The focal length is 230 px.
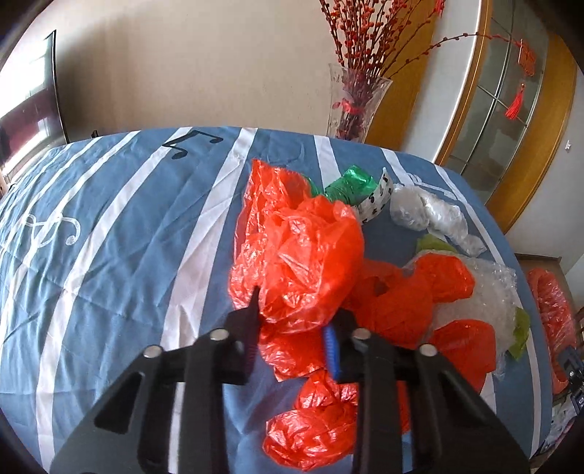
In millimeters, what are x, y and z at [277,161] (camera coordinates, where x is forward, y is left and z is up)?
(295, 18, 105)

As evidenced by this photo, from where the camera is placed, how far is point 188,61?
0.52 meters

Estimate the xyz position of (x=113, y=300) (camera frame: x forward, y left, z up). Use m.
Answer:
(0.137, 0.145, -0.051)

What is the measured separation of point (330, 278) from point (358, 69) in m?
0.42

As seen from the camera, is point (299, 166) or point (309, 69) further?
point (309, 69)

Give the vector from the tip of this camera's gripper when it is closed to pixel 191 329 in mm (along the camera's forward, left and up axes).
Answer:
(7, 69, -29)

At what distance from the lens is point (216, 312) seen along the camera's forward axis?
0.489ft

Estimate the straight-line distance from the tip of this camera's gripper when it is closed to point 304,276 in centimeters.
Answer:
4.7

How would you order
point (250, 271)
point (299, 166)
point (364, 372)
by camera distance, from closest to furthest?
1. point (364, 372)
2. point (250, 271)
3. point (299, 166)

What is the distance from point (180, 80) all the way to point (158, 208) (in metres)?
0.68

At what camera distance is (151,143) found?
317 millimetres

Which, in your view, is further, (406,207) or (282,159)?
(282,159)

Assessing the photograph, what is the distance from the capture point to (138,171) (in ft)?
0.84

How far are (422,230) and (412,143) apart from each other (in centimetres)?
70.4

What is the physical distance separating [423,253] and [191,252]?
203 millimetres

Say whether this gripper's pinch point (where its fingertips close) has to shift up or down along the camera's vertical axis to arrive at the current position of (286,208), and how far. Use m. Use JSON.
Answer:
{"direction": "up", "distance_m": 0.050}

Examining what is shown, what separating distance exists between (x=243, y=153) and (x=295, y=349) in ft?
0.91

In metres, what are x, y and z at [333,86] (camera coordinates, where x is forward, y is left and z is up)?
(0.367, -0.086, 0.303)

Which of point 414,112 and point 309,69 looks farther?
point 414,112

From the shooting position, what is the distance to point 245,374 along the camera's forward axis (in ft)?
0.21

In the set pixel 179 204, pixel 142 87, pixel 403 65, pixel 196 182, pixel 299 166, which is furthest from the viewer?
pixel 142 87

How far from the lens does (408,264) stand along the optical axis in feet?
0.60

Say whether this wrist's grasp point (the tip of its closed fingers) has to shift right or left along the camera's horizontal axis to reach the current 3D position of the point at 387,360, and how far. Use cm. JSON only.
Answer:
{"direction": "right", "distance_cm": 3.2}

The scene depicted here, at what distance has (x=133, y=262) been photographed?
16.4 cm

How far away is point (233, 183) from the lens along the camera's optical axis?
0.25 meters

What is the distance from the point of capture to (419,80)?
525 mm

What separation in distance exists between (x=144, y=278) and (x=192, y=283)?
0.04 meters
